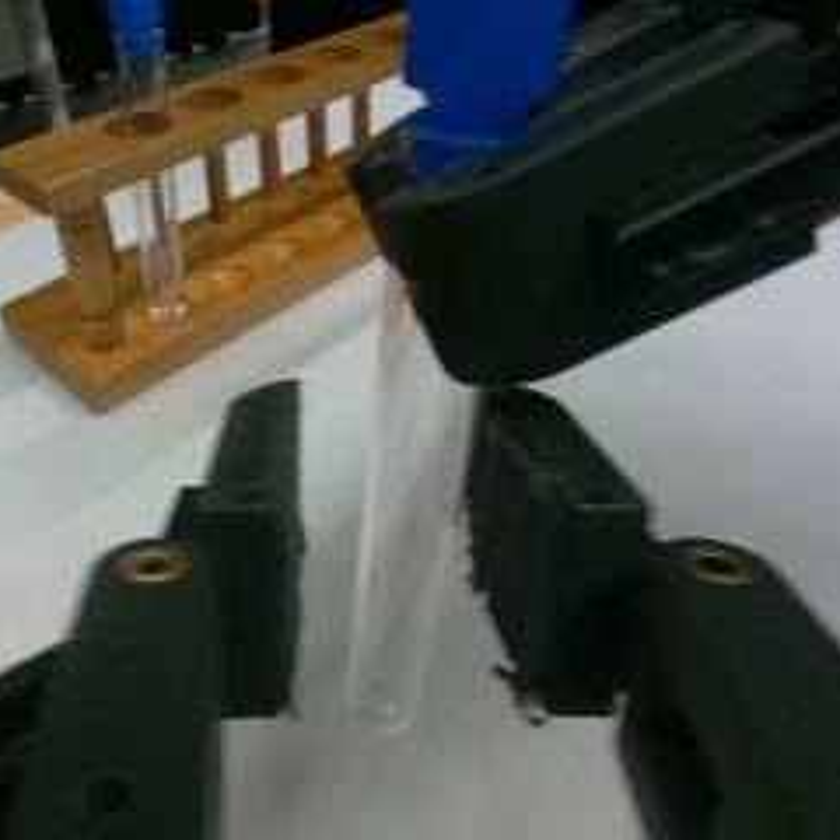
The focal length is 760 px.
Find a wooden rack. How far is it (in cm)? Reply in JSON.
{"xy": [278, 239], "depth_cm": 32.9}
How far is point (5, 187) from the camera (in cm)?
22.8
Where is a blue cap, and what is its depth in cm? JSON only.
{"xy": [484, 43], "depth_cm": 8.1}
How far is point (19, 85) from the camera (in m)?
2.046
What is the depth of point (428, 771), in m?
0.178
